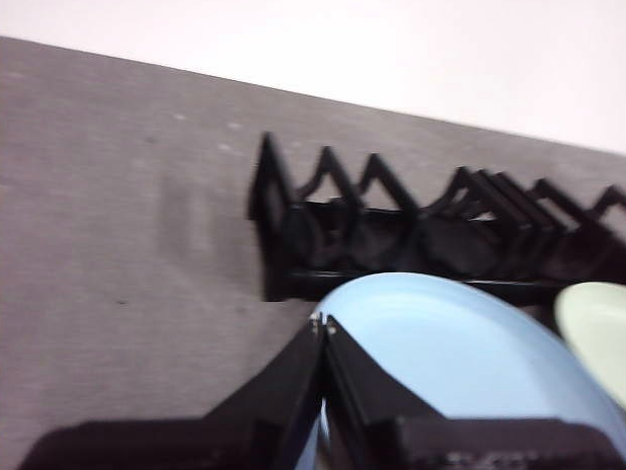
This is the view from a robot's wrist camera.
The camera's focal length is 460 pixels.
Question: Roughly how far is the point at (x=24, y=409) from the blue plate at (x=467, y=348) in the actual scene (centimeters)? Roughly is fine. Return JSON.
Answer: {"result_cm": 27}

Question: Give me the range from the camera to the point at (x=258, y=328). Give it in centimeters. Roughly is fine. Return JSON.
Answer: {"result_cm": 30}

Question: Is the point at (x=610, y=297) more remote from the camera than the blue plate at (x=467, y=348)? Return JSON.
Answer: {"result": true}

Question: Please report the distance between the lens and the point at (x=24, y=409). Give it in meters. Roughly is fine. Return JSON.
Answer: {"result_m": 0.22}

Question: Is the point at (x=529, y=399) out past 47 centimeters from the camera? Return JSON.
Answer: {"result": false}

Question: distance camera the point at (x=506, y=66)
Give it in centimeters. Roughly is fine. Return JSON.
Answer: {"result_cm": 82}

